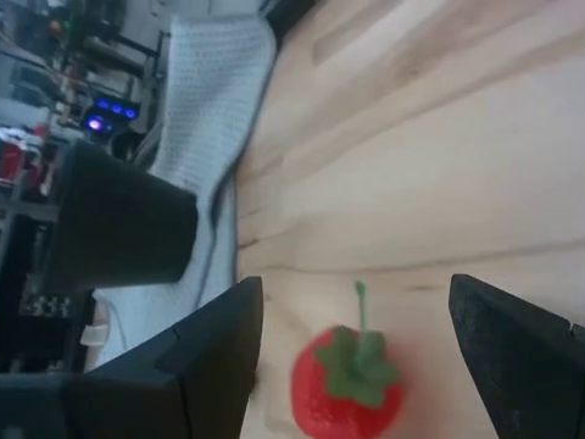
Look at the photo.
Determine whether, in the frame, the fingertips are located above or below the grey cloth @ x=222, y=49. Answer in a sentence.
In the frame, the fingertips are below the grey cloth @ x=222, y=49.
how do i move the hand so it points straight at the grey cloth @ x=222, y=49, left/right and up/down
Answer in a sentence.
To aim the arm at the grey cloth @ x=222, y=49, jog it 0.083 m to the left and 0.072 m up.
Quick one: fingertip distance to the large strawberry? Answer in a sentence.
The large strawberry is located 0.033 m from the end effector's fingertips.
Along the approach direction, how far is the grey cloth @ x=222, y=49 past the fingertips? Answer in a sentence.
For the fingertips to be even with the grey cloth @ x=222, y=49, the arm must advance 0.225 m.
